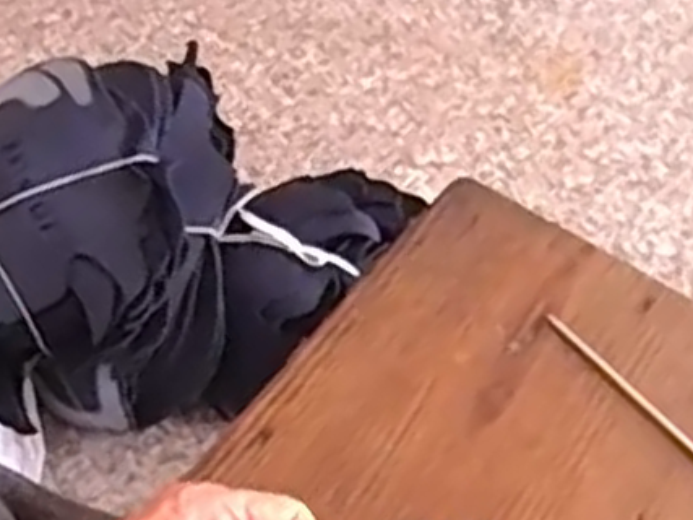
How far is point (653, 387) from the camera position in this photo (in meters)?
0.482

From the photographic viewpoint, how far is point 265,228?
93.2 centimetres

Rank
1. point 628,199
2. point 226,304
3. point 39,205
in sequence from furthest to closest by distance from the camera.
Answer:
point 628,199, point 226,304, point 39,205

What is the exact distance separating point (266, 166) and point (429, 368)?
0.624m

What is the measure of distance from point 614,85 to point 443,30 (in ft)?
0.610

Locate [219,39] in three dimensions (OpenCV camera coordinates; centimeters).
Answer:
(-13.1, -22.8, 117.5)

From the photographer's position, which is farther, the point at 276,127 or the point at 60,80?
the point at 276,127

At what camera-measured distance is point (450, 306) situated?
19.96 inches

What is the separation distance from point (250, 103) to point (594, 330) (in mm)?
688

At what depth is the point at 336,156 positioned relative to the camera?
3.627 feet

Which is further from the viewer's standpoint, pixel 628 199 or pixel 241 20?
pixel 241 20

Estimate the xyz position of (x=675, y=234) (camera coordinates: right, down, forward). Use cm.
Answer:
(30.0, -2.3, 103.3)

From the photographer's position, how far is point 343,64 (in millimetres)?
1162

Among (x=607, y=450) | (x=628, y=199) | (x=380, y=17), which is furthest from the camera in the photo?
(x=380, y=17)

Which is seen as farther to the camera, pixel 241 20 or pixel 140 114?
pixel 241 20

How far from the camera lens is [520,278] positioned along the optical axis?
513 millimetres

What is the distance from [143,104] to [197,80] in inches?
3.08

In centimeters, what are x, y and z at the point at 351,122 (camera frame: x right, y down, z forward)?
(0.5, -13.6, 112.1)

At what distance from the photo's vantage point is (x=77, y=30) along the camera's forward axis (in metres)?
1.205

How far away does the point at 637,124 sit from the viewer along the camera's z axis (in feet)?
3.605

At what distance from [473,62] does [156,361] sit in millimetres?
485

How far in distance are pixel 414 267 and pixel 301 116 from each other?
2.046ft

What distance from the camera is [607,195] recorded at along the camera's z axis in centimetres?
105.7
